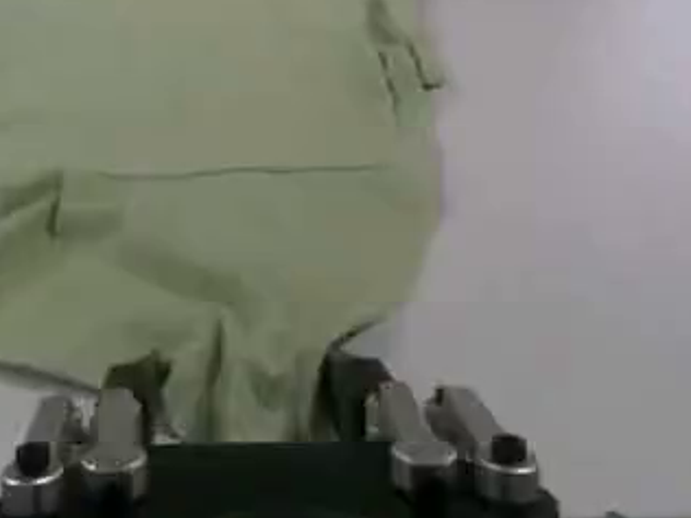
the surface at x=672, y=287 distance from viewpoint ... 0.27 metres.
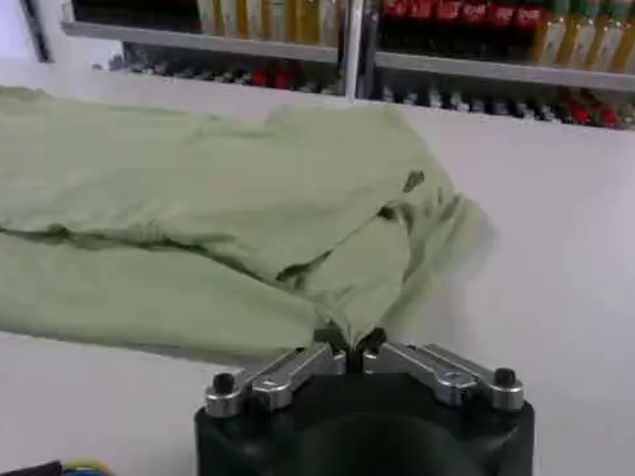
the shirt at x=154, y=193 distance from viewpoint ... 0.37 metres.
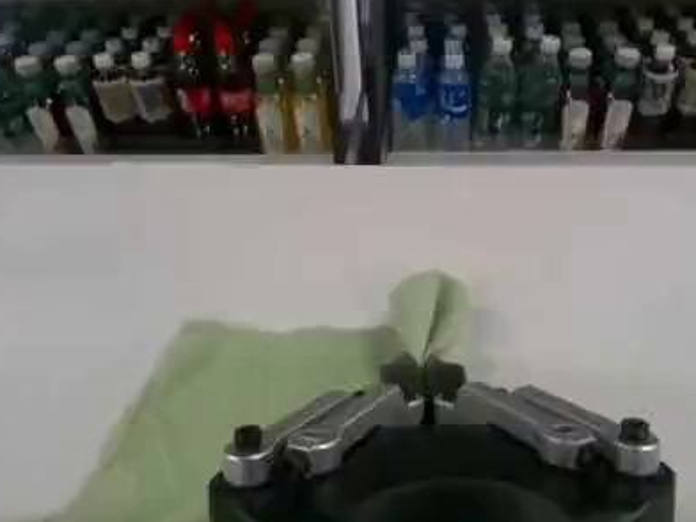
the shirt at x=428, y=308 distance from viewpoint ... 0.25 metres.
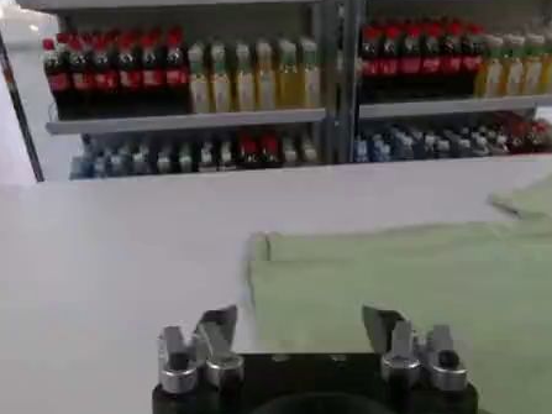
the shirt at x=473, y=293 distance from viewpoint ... 0.38 metres.
